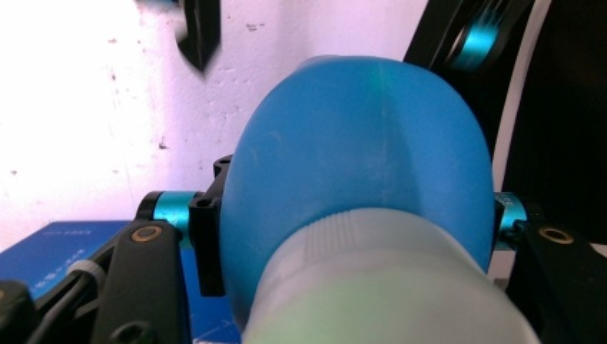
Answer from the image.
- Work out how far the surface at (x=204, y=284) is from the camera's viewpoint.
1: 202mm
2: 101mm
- 2: 101mm
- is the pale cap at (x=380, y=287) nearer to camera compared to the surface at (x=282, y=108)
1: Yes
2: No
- 1: Yes
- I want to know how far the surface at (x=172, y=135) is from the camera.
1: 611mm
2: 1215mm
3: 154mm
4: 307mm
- 4: 307mm
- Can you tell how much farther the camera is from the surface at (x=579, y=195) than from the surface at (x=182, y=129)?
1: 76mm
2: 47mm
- 2: 47mm
